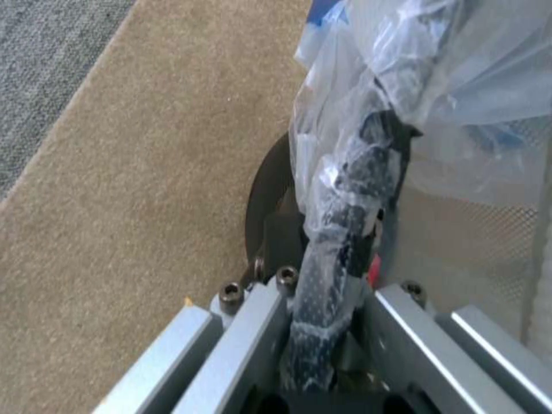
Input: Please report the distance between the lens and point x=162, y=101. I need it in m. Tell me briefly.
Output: The camera's distance to point x=162, y=101 comes out to 0.376 m.
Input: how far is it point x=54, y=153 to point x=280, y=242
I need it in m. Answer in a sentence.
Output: The direct distance between point x=54, y=153 and point x=280, y=242 works out to 0.351 m.
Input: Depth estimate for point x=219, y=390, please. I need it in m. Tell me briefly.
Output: Point x=219, y=390 lies at roughly 0.063 m from the camera.
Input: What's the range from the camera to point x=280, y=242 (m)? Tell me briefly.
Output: The image puts point x=280, y=242 at a depth of 0.123 m.
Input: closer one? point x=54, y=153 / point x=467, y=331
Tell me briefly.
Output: Depth-wise, of point x=54, y=153 and point x=467, y=331, the nearer is point x=467, y=331.
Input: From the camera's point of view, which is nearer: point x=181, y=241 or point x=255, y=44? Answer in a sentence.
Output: Between point x=181, y=241 and point x=255, y=44, the one more in the foreground is point x=181, y=241.
